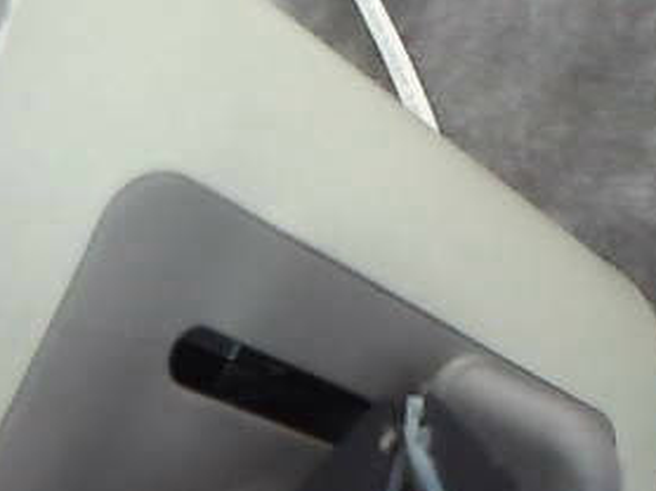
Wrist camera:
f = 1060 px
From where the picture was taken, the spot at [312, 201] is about one hundred twenty-nine millimetres away.
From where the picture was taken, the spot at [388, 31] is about three hundred thirty-six millimetres away.
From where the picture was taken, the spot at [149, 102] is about one hundred fourteen millimetres away.
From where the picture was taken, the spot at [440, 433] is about one hundred sixteen millimetres away.
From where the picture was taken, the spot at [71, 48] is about one hundred eight millimetres away.
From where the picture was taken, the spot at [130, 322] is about one hundred fourteen millimetres away.
